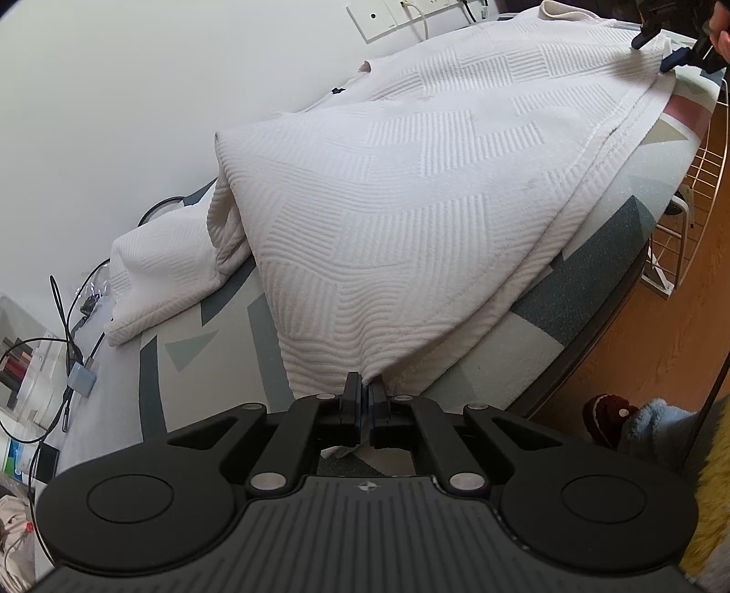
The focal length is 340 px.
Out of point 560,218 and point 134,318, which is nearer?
point 560,218

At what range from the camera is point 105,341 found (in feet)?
1.187

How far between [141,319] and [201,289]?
0.329 feet

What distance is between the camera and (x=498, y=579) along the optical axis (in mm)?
35

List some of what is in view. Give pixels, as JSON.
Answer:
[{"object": "white sweater", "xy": [411, 192]}]

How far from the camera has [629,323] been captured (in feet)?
2.500

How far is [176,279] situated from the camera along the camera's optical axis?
372 mm

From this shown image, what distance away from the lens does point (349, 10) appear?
0.514 meters

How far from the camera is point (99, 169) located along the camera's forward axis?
458mm

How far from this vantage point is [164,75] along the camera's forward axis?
43.4cm

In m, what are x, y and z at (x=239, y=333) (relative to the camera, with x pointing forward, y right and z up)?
(0.258, -0.102, -0.024)

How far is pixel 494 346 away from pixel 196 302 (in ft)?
0.967

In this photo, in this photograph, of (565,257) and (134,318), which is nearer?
(565,257)

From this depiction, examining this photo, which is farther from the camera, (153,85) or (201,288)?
(153,85)

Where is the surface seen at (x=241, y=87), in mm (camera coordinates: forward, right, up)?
(523, -240, 412)

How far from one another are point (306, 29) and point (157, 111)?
1.076ft

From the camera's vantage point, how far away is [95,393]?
0.944 ft

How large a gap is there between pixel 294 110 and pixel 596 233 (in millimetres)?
621
